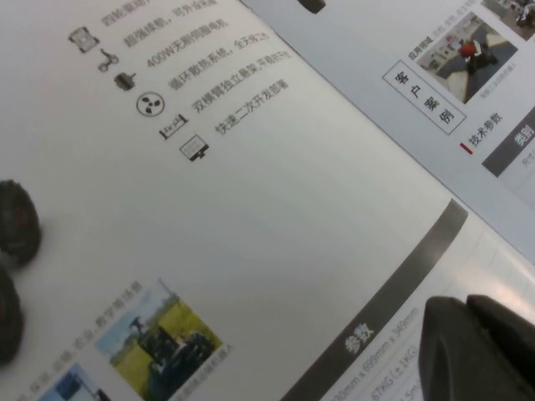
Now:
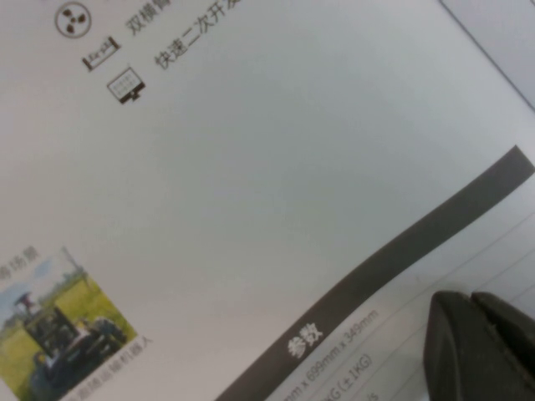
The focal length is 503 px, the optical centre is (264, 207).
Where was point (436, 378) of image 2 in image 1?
on the gripper
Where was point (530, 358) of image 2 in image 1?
on the gripper
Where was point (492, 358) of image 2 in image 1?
on the gripper
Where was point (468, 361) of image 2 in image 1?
on the gripper
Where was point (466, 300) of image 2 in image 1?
on the gripper
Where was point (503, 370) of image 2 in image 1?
on the gripper
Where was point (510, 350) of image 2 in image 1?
on the gripper
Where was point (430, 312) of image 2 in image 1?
on the gripper
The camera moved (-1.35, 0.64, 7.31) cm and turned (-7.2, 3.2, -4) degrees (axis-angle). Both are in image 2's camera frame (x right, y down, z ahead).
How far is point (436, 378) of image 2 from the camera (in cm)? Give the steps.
In image 1: it moves with the camera, so can't triangulate
Estimated depth: about 10.4 cm
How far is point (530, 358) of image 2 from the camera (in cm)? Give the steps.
In image 1: it moves with the camera, so can't triangulate
Estimated depth: about 8.4 cm
